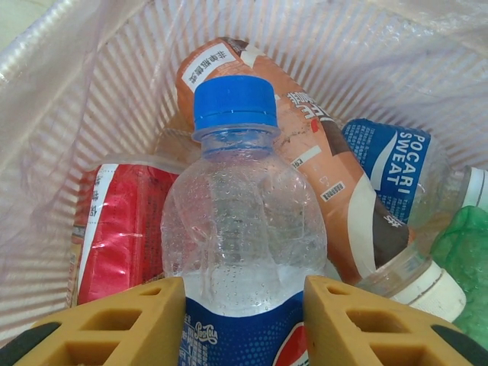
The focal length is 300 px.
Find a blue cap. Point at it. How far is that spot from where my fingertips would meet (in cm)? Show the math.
Where the fingertips would meet: pixel (244, 289), depth ≈ 9.4 cm
Blue cap: pixel (236, 99), depth ≈ 9.2 cm
Forward = object depth − fingertip depth = 9.2 − 9.4 = -0.2 cm
Right of the fingertips ≈ -0.2 cm
Down from the fingertips ≈ -5.9 cm
Distance = √(forward² + right² + down²) = √((-0.2)² + (-0.2)² + (-5.9)²) = 5.9 cm
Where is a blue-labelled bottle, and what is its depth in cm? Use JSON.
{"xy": [242, 228], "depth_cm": 8.2}
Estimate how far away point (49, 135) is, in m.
0.118
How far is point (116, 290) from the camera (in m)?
0.107
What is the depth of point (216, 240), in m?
0.082
